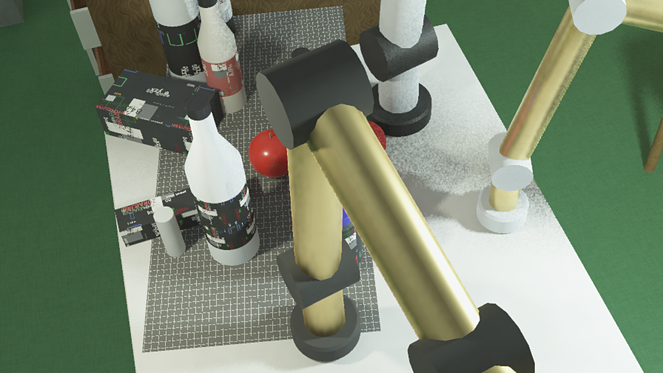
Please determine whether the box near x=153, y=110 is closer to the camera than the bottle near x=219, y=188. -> no
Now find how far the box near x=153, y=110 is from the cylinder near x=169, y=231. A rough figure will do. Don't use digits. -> twenty-five centimetres
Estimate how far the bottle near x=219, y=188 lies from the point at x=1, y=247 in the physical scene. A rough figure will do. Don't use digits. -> one hundred thirty-two centimetres
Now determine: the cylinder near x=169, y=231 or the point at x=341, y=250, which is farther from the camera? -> the cylinder near x=169, y=231
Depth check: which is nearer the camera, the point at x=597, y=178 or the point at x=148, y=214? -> the point at x=148, y=214
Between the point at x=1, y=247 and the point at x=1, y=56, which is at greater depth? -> the point at x=1, y=56
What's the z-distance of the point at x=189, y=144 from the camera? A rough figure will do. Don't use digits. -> one hundred thirty-two centimetres
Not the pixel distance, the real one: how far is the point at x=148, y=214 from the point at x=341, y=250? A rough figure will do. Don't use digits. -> thirty-eight centimetres
